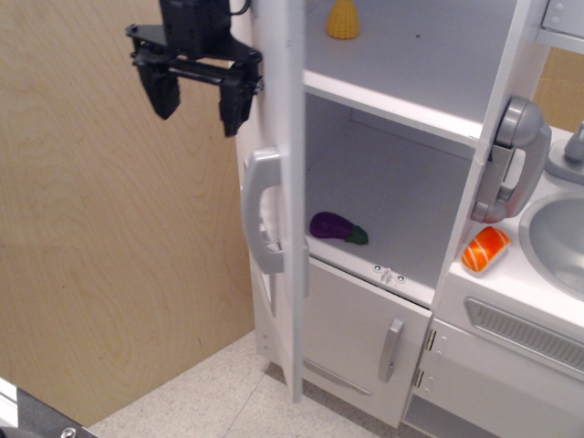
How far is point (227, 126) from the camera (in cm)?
40.9
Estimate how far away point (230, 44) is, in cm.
38.2
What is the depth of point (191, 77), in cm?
40.0
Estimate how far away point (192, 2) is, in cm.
34.7
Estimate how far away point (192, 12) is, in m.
0.352
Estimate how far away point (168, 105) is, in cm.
42.9
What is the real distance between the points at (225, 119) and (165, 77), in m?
0.058
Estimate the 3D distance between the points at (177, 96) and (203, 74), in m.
0.053
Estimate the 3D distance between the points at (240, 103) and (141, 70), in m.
0.077
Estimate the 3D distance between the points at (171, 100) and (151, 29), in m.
0.057
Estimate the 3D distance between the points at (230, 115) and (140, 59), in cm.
7.5
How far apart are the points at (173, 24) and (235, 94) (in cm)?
6.0
